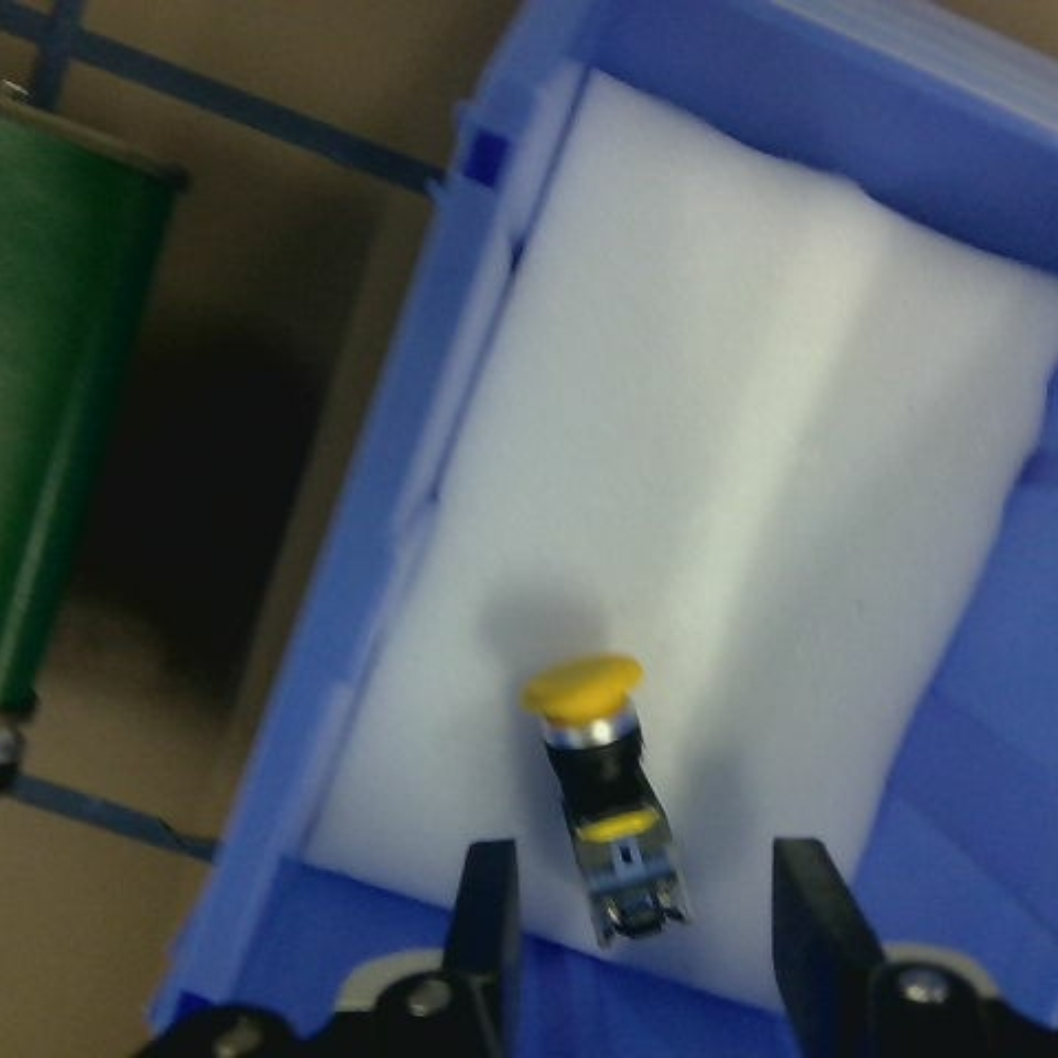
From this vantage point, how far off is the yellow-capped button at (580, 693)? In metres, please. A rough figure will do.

0.30

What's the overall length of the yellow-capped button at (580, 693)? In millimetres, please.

37

